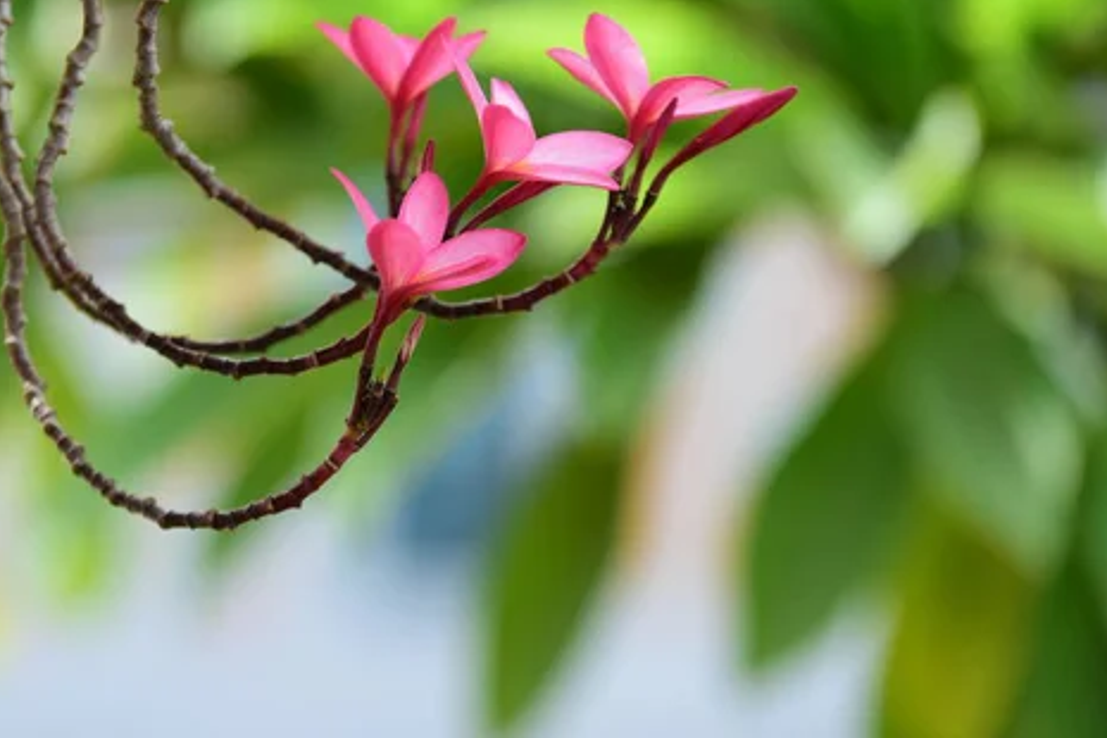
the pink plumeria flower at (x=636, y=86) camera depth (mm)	918
